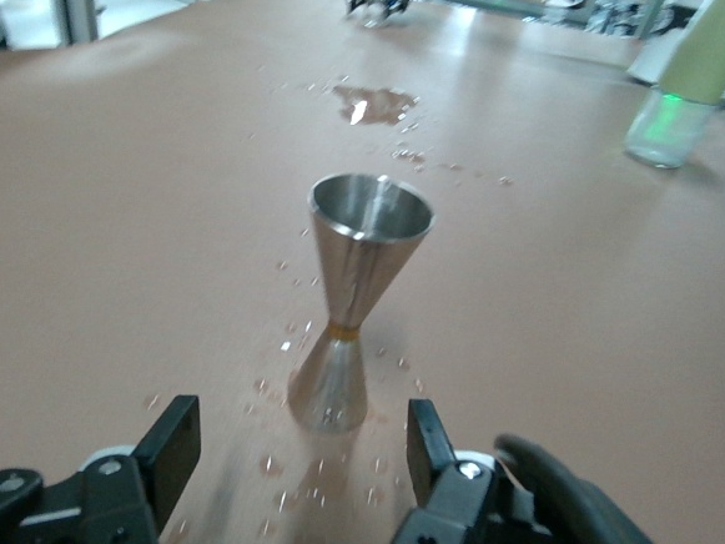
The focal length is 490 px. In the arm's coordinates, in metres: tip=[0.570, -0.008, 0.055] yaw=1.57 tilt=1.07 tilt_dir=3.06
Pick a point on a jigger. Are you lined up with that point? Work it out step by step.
Jigger: at (372, 220)
Going straight down, the gripper lands at: (291, 518)
Offset right in the image ≈ 0.022 m
Offset up in the image ≈ 0.066 m
Image right, in the arm's axes = (cos(yaw), sin(yaw)) = (cos(1.57), sin(1.57)) = (0.001, 1.000)
Image up, in the arm's axes = (-sin(yaw), cos(yaw)) = (-1.000, 0.001)
Move = offset right × image right + offset up × image up = 0.022 × (0.001, 1.000) + 0.066 × (-1.000, 0.001) = (-0.066, 0.022) m
New position = tip + move = (0.570, -0.008) + (-0.066, 0.022) = (0.504, 0.014) m
Distance to move = √((-0.066)² + 0.022²) = 0.070 m
Lined up (within 0.02 m)? 0.070 ≥ 0.02, so no
